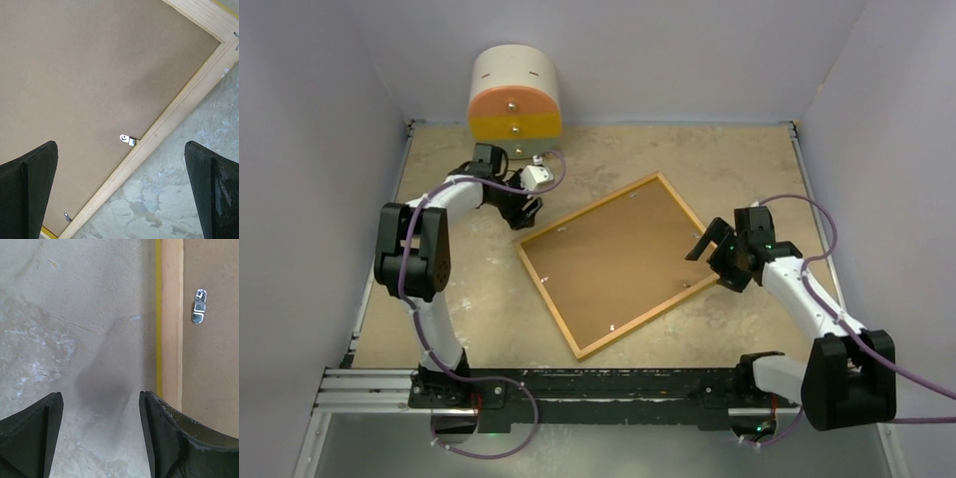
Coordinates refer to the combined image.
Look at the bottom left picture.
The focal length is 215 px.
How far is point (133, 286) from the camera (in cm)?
15.9
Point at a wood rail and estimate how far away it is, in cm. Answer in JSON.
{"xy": [172, 313], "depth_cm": 16.1}
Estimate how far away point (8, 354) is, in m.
0.171
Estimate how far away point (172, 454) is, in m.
0.080
